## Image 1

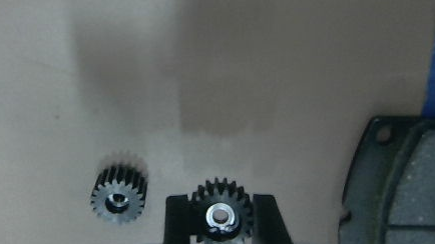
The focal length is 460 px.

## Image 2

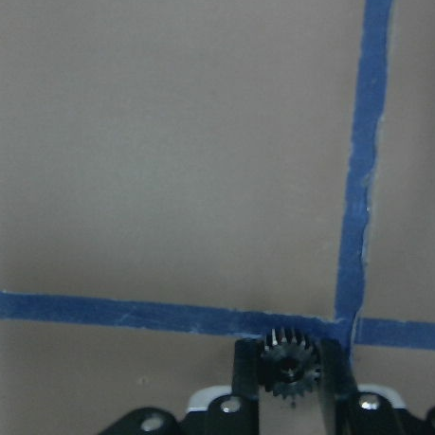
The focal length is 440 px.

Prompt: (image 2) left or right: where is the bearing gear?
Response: Right.

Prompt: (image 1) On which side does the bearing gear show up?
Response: Left.

